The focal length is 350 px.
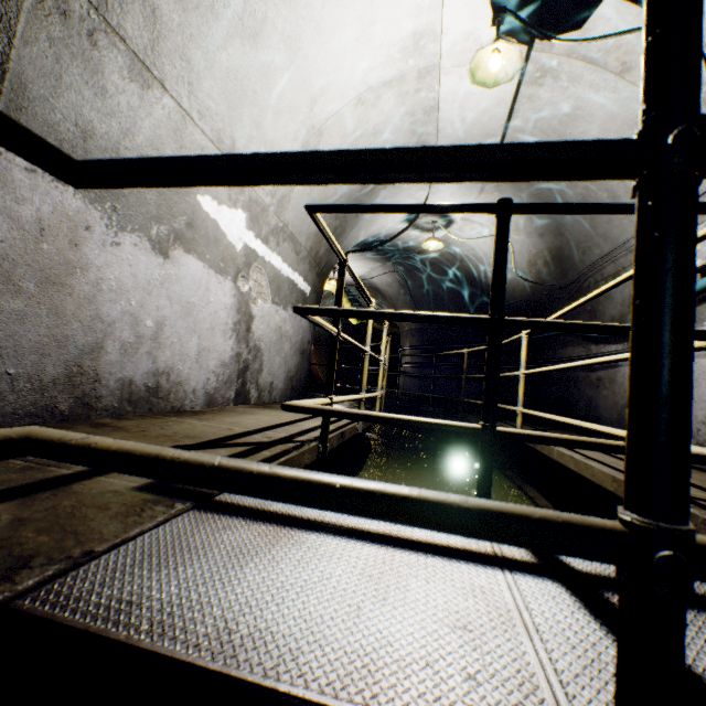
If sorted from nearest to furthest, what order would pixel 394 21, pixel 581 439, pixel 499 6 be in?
1. pixel 581 439
2. pixel 499 6
3. pixel 394 21

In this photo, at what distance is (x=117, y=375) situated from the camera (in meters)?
2.37

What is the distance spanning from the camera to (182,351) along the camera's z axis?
2.97m

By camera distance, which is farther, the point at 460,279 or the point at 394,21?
the point at 460,279

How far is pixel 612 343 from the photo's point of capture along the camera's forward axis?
4.94m

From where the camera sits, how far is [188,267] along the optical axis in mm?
2928

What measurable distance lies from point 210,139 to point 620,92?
12.8ft

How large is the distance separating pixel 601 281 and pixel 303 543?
5.91 m

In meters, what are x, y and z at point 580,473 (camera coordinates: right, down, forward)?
(1.68, 0.89, 2.61)

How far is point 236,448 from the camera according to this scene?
181 centimetres

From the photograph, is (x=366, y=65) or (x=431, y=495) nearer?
(x=431, y=495)

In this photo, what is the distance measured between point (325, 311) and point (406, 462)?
214 inches

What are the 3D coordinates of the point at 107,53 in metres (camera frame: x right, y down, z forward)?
(-1.40, -1.71, 2.01)

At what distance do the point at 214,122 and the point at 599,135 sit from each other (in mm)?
4087

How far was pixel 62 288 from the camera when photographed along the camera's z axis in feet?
6.46

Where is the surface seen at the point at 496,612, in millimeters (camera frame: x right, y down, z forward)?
(282, 510, 692)

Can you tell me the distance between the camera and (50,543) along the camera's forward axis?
2.45 feet

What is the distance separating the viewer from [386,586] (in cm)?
74

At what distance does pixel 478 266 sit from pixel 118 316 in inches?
296

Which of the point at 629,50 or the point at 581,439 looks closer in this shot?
the point at 581,439

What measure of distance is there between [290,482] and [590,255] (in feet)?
20.5

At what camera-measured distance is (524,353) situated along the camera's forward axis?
4422 millimetres

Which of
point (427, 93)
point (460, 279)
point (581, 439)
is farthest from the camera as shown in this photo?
point (460, 279)
